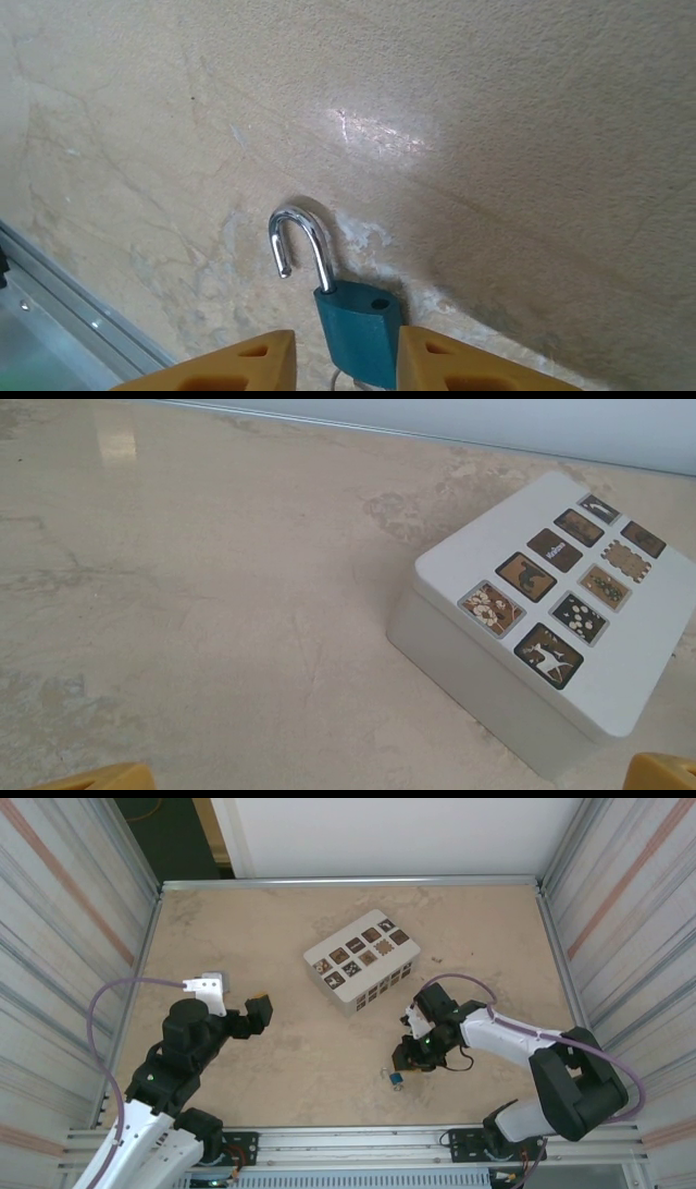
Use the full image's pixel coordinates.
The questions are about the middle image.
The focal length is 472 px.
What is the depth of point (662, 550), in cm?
42.9
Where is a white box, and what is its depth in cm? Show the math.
Position in the image: (543, 683)
Edge pixels: (439, 545), (652, 692)
Size in pixels = √((652 − 439)² + (692 − 545)²) = 259 px
Physical size ≈ 17.8 cm
Distance from the camera = focal length × physical size ÷ size in pixels = 472 × 17.8 ÷ 259 = 32.4 cm
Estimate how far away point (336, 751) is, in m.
0.320
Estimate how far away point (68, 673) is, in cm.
30.6
